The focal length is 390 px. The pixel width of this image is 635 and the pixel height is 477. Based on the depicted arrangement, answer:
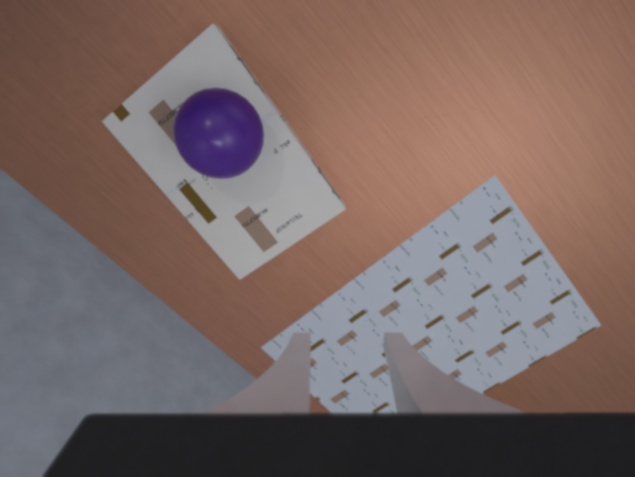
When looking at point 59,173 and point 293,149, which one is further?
point 59,173

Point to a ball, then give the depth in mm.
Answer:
(218, 133), 262 mm

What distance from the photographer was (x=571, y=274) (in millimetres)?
387

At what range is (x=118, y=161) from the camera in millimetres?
356

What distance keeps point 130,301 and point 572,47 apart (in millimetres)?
854

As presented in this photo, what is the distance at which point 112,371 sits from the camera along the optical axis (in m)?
0.69

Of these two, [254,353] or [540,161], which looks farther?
[254,353]

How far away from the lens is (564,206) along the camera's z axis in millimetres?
362

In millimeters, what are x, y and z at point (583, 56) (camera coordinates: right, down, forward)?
(218, -149, 316)

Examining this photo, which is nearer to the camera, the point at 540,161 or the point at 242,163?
the point at 242,163

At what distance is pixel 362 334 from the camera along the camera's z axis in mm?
418

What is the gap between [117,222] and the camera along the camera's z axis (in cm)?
37.8

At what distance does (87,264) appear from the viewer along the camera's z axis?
811mm

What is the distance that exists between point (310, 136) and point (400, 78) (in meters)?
0.09

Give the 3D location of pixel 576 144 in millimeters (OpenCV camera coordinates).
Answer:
(229, -83, 341)

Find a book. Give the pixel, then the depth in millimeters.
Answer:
[246, 201], 347 millimeters

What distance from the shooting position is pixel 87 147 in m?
0.35

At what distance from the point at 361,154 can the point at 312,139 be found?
0.05m

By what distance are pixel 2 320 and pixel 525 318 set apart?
0.74 meters
